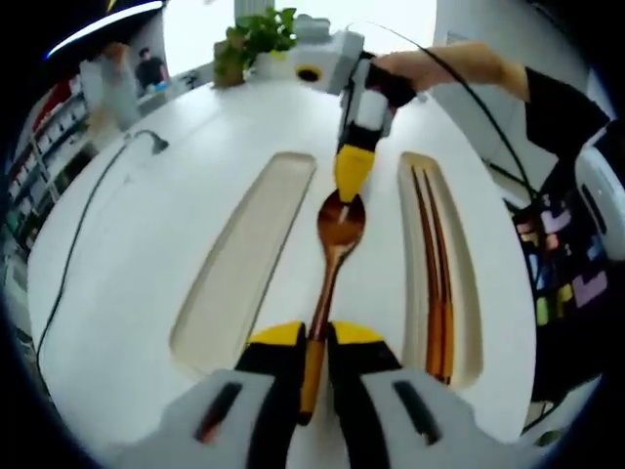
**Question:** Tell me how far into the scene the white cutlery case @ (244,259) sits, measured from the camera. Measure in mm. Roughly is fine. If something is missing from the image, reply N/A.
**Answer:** 149 millimeters.

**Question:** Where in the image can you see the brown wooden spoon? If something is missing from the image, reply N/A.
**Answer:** (334,234)

